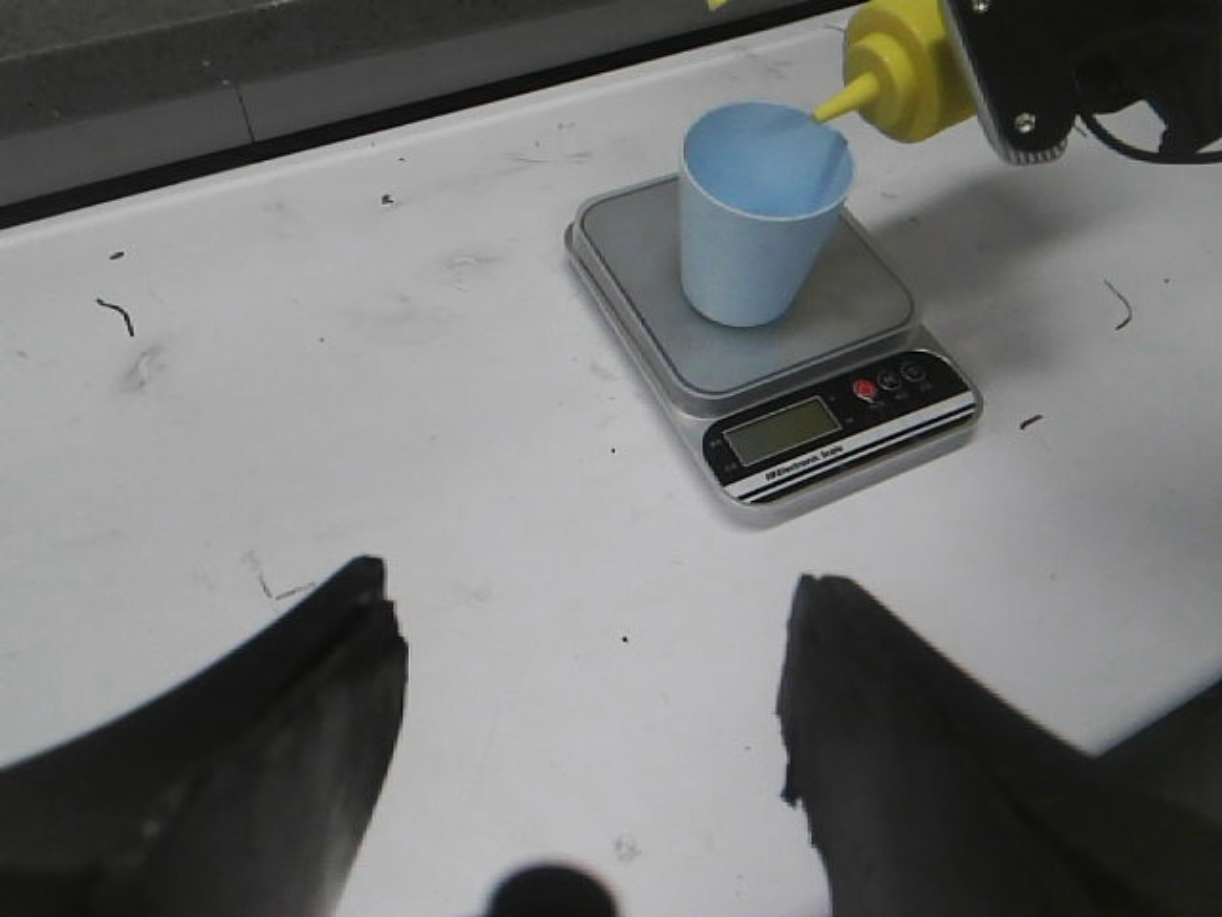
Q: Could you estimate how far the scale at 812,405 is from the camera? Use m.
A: 0.449
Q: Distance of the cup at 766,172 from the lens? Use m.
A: 0.444
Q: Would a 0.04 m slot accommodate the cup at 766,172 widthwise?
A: no
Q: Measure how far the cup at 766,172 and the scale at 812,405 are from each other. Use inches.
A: 4.4
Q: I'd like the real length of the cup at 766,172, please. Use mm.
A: 99
